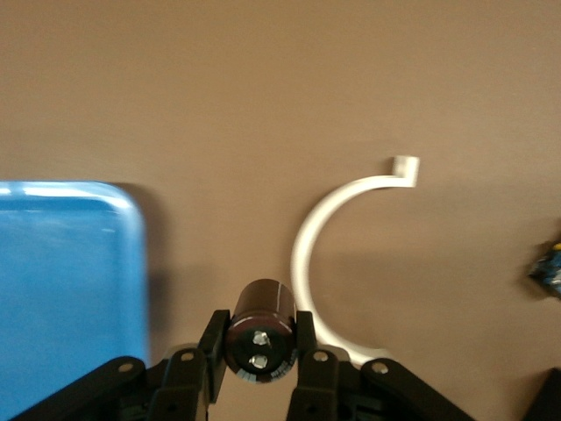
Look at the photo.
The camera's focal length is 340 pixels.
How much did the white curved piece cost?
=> Can't tell from a photo.
Work out how far the point at (100, 32) is from the camera's viewpoint. (Unit: inches)
=> 11 inches
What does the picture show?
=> A robot gripper's dark jaws and a dark cylindrical part are above a tan surface with a blue tray-like object, a white curved hook-like piece and a small dark item at the right edge.
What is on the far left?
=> A blue, tray-like object with rounded corners.
How far is it from the capacitor at (259, 331) over to the point at (72, 263), in inches?
=> 9 inches
Which is closer to where the photo was taken from, the point at (72, 263) or the capacitor at (259, 331)?
=> the capacitor at (259, 331)
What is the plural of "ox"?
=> Oxen.
